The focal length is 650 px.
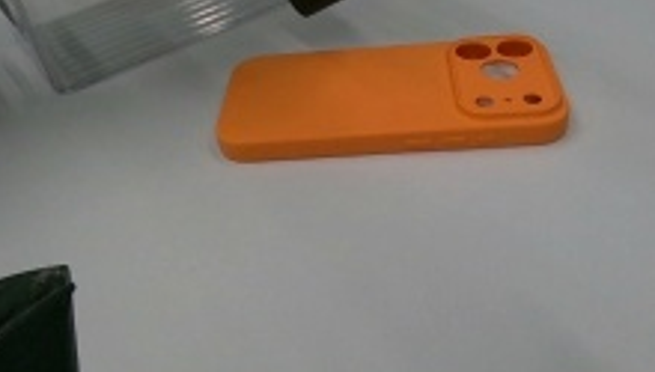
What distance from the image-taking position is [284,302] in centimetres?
22.4

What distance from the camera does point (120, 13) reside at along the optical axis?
39.8cm

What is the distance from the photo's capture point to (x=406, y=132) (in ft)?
0.898

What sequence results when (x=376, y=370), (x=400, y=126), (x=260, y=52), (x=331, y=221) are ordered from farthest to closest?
(x=260, y=52), (x=400, y=126), (x=331, y=221), (x=376, y=370)

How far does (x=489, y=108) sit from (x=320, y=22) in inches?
5.69

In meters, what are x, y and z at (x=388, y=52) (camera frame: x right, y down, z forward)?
(0.030, -0.065, 0.324)

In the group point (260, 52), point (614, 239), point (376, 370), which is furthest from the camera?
point (260, 52)

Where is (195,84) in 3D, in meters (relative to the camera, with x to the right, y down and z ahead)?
(-0.069, -0.053, 0.345)

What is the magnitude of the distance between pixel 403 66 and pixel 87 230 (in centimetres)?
16.0

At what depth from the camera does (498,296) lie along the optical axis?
0.706 ft

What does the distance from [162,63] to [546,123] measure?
0.211m

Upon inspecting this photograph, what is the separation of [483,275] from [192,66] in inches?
8.29

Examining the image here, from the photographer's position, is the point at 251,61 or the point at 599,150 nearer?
the point at 599,150

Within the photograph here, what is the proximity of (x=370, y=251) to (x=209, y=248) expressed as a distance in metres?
0.062

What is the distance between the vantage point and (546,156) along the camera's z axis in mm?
268

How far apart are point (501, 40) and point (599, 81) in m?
0.049

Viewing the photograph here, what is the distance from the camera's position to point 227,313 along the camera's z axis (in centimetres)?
22.3

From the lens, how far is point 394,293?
221 millimetres

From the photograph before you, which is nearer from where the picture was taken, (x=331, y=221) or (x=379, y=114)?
(x=331, y=221)

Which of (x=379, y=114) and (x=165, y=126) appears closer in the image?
(x=379, y=114)

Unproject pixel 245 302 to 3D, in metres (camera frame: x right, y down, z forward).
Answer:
(-0.029, 0.041, 0.226)

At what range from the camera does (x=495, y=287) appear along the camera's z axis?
218mm

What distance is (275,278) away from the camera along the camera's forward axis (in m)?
0.233
